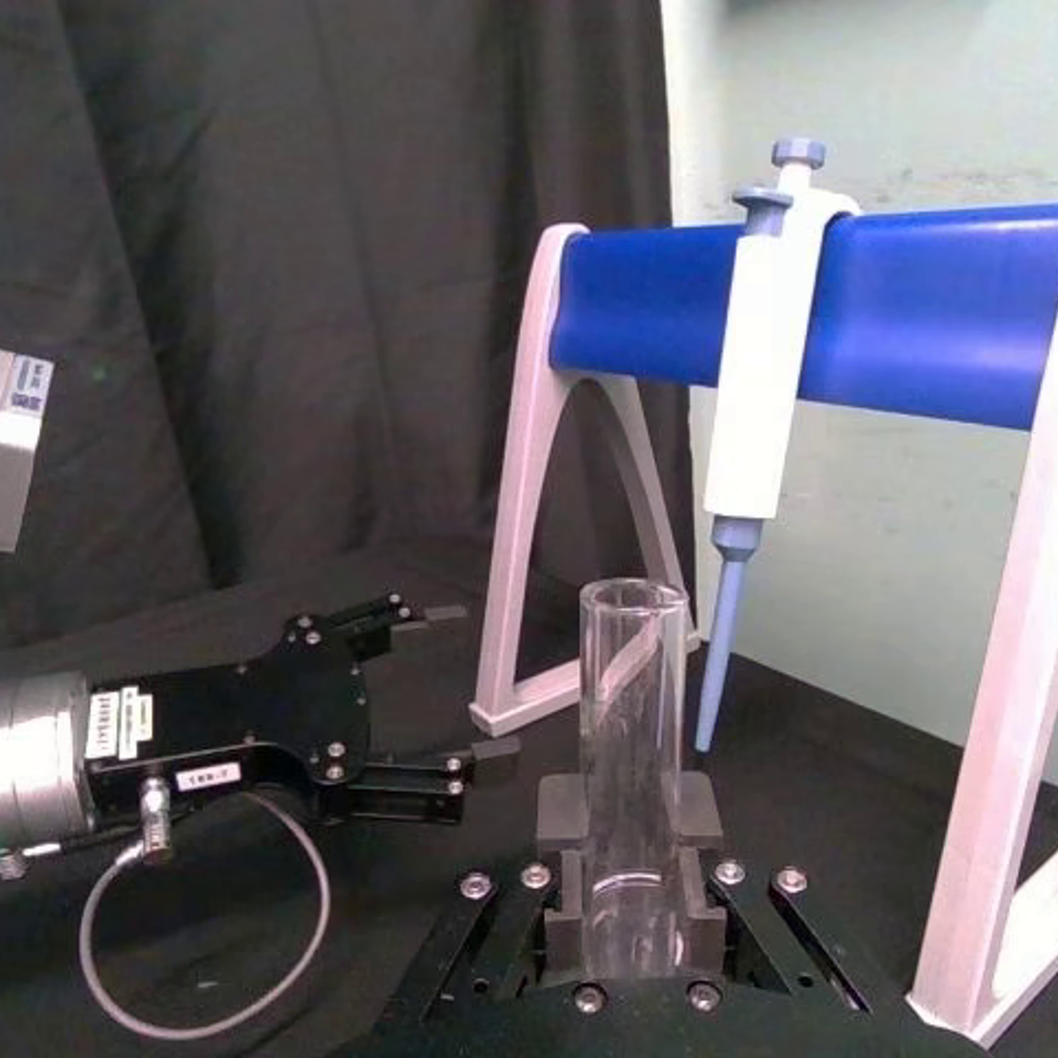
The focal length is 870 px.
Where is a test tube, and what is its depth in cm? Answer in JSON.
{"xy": [631, 618], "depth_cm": 13.7}
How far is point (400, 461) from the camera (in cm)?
80.4
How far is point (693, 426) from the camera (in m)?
0.92
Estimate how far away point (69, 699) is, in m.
0.30
